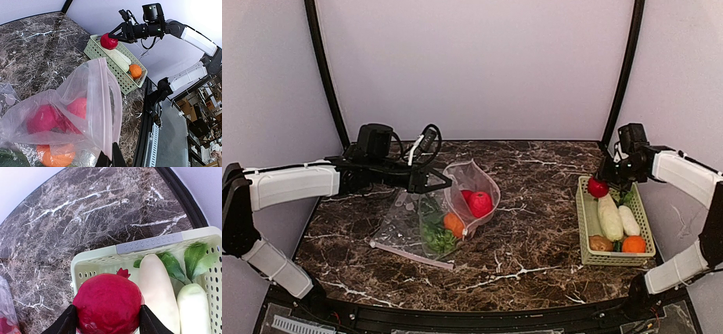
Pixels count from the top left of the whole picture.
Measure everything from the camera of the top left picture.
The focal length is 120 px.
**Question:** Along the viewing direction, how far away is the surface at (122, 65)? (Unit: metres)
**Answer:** 0.537 metres

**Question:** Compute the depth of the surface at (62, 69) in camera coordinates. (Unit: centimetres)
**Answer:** 39.0 centimetres

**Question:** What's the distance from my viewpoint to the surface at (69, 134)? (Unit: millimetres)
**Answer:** 182 millimetres

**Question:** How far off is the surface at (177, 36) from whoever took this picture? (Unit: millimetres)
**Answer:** 356 millimetres

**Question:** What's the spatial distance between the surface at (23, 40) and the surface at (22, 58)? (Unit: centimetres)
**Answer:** 9.5 centimetres

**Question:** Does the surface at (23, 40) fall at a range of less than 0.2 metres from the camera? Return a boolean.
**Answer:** false

